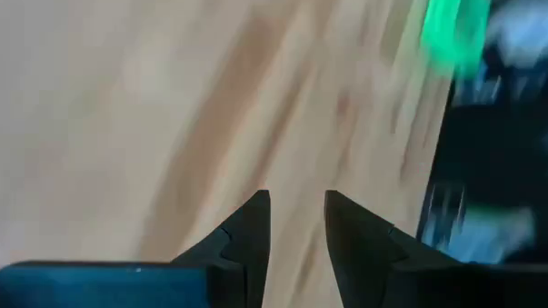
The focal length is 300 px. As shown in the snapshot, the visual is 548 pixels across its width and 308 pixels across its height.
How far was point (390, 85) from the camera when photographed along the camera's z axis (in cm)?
42.4

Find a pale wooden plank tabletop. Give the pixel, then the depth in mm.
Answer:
(145, 107), 211 mm

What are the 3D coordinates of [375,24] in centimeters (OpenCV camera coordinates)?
(14.0, -17.9, 40.2)

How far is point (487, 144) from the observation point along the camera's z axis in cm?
49.5

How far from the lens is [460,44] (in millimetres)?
524

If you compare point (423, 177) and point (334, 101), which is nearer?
point (334, 101)

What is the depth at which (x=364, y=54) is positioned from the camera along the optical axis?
1.262 ft

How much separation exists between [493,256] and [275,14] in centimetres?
46.8

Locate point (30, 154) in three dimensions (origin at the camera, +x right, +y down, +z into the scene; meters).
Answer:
(-0.143, 0.000, 0.170)

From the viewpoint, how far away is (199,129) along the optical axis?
9.34 inches

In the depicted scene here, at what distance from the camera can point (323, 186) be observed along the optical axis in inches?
13.08

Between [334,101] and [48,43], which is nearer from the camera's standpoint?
[48,43]

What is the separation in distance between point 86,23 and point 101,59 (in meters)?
0.023

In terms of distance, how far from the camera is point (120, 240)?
0.657ft

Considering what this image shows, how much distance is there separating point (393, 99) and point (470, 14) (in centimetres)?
26.6

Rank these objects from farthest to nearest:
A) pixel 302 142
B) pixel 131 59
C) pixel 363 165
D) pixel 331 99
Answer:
pixel 363 165 → pixel 331 99 → pixel 302 142 → pixel 131 59

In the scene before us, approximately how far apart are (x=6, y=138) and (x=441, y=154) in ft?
1.900

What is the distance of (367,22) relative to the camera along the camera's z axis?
1.279ft
